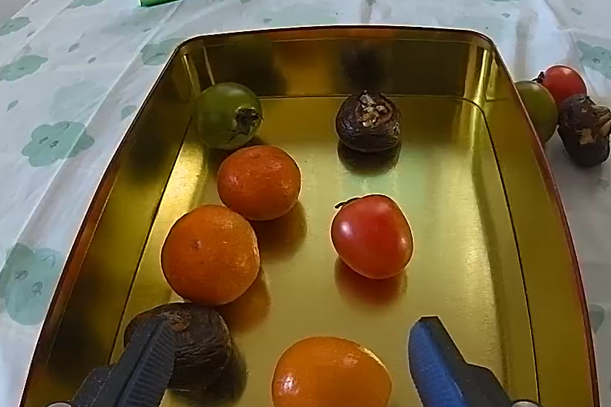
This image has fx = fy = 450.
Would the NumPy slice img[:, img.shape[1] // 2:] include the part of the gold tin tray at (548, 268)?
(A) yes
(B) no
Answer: A
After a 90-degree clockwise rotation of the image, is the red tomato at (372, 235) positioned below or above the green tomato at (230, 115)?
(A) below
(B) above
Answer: A
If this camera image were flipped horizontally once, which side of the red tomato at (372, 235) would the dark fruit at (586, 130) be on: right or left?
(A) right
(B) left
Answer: B
